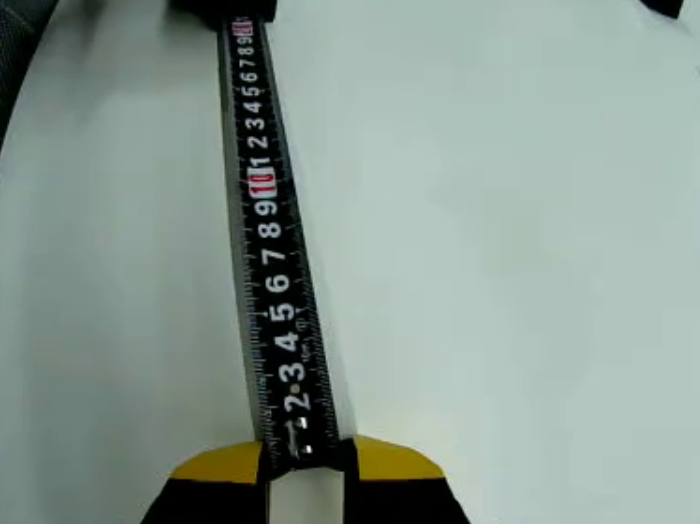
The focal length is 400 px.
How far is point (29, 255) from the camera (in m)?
0.147
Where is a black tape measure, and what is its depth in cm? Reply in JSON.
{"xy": [279, 320], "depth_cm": 12.1}
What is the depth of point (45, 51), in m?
0.195
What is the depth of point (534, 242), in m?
0.148
